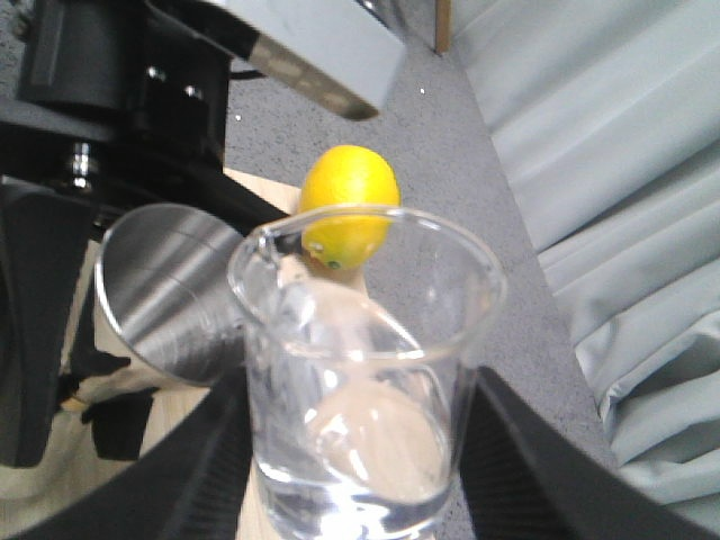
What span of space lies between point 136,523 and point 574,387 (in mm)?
580

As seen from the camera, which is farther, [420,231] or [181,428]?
[420,231]

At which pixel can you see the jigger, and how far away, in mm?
(169, 293), 149 mm

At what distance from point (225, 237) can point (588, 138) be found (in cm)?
60.3

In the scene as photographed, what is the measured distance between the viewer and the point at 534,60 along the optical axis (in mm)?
736

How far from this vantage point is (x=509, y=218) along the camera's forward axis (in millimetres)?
674

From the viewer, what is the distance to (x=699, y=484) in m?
0.506

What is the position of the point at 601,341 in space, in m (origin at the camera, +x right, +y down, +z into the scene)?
(0.261, 0.092, 0.610)

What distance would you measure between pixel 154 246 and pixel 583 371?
56.3 cm

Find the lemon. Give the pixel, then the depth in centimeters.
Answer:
[348, 218], 13.7 centimeters

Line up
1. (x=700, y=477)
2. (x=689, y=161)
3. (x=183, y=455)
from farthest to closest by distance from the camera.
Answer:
(x=689, y=161) → (x=700, y=477) → (x=183, y=455)

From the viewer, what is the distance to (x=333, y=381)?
0.094 metres

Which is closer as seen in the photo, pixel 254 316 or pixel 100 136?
pixel 254 316

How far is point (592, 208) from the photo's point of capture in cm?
64.5

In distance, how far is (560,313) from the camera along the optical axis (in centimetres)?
63.8

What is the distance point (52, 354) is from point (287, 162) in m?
0.312

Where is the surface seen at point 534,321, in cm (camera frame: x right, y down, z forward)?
(18.3, 6.7, 59.0)

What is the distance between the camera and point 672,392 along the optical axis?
1.766 feet

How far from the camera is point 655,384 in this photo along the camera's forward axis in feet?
1.822

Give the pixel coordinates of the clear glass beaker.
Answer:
(360, 371)
